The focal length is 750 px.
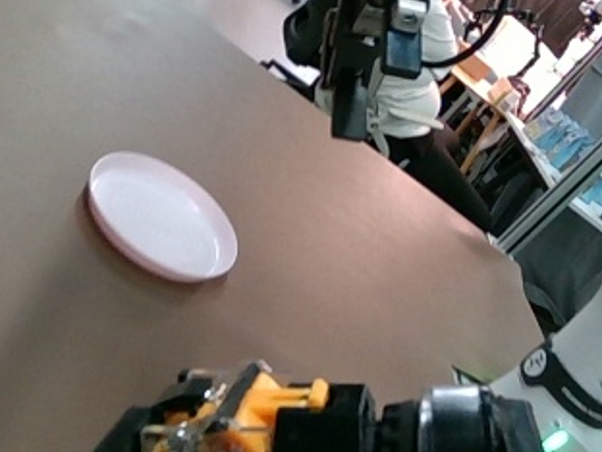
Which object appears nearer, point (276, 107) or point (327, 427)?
point (327, 427)

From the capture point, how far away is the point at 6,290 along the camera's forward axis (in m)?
0.656

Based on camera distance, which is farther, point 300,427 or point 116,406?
point 116,406

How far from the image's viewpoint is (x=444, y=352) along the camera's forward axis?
109.9 cm

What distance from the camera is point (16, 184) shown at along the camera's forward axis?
0.759 metres

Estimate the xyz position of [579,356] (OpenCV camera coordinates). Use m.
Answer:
(0.359, 0.168, 0.952)

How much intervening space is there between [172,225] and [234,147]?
29.1 centimetres

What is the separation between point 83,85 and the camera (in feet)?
3.221

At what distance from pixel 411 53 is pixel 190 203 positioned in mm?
504

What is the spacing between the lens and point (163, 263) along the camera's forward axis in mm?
783

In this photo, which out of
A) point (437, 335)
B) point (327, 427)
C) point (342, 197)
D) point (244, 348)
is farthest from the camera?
point (342, 197)

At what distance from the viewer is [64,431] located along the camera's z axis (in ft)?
1.947

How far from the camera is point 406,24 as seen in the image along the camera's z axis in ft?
1.477

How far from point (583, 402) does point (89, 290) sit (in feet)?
2.010

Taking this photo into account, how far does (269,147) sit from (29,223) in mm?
549

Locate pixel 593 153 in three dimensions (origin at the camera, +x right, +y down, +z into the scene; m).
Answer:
(0.764, -0.188, 1.884)

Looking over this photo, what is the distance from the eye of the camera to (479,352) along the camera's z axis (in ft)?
3.853
